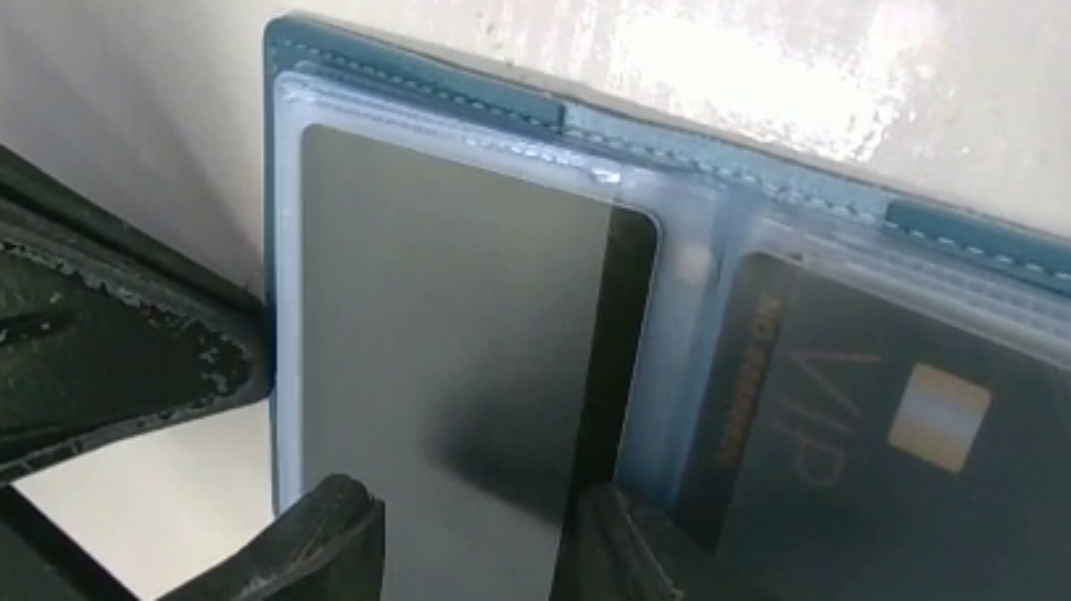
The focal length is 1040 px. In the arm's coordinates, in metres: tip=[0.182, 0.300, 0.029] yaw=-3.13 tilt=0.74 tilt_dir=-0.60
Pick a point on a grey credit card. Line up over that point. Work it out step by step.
Grey credit card: pixel (447, 378)
Spot straight below the gripper: (515, 471)
Gap right in the image ≈ -0.013 m
Gap up in the image ≈ 0.012 m
Image right, in the arm's axes = (cos(yaw), sin(yaw)) = (cos(-3.13), sin(-3.13)) = (-1.000, -0.012)
Image up, in the arm's axes = (-sin(yaw), cos(yaw)) = (0.012, -1.000)
Move = gap right × image right + gap up × image up = -0.013 × (-1.000, -0.012) + 0.012 × (0.012, -1.000) = (0.013, -0.012) m
Target = tip + move = (0.182, 0.300) + (0.013, -0.012) = (0.195, 0.288) m
Distance to move = √(0.013² + (-0.012)²) = 0.018 m
Lined up to begin with (within 0.02 m)? 0.018 < 0.02, so yes
